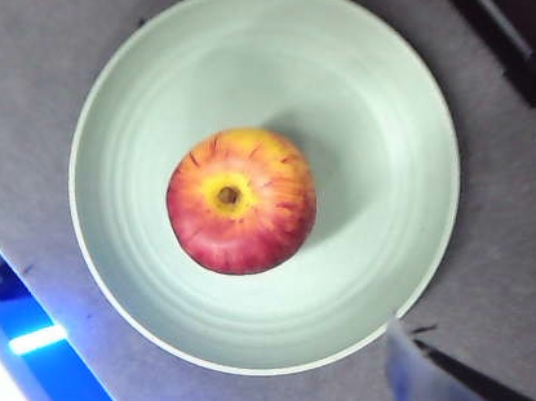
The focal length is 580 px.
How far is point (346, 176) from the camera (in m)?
0.31
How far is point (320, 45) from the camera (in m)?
0.30
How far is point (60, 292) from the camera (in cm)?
34.7
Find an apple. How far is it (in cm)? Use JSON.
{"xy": [242, 191], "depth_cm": 25.7}
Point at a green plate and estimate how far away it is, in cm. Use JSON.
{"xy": [286, 58], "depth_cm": 30.4}
